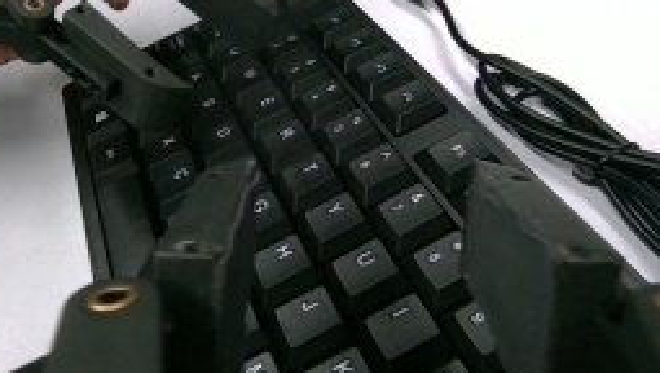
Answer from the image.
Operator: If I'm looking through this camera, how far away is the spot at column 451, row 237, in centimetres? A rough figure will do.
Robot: approx. 15 cm
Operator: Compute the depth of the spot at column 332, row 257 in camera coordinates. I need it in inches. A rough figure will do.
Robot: approx. 6 in
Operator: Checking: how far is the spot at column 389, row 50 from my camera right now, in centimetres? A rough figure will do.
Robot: approx. 21 cm
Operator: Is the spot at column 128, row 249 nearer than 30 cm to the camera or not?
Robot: yes
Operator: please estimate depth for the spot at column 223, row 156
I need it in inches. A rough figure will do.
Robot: approx. 7 in
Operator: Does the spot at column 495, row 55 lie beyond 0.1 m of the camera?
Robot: yes
